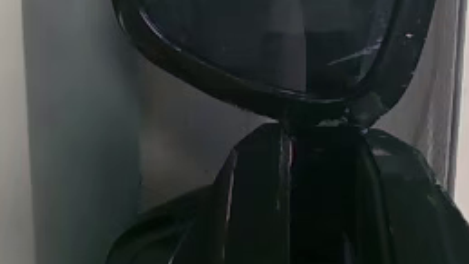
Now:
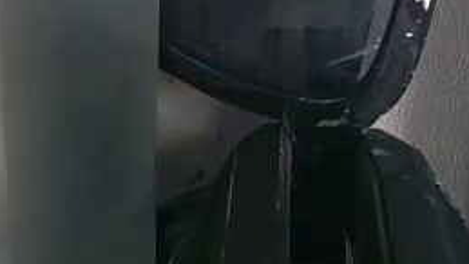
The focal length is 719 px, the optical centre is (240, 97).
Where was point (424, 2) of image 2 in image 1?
moved
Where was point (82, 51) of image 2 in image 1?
[84, 99]
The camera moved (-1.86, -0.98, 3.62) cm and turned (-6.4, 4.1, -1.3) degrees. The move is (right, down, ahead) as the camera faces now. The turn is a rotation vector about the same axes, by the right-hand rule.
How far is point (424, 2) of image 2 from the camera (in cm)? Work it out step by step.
Match in image 1: it moved, so can't triangulate
Depth by eye ≈ 11.1 cm
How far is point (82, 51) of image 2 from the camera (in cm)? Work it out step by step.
Match in image 1: (84, 99)
Lens distortion: small
Without the rotation = (84, 99) rotated by (6.4, -4.1, 1.3) degrees = (29, 13)
Disparity in x = 29 - 82 = -53 px
Pixels from centre = 29 - 240 = -211 px
Depth = (focal length * move right - pixels from centre * move ahead) / disparity = (719 * (-1.86) - (-211) * 3.62) / (-53) = (-1337.34 - (-763.82)) / (-53) = -573.52 / (-53) = 10.8 cm
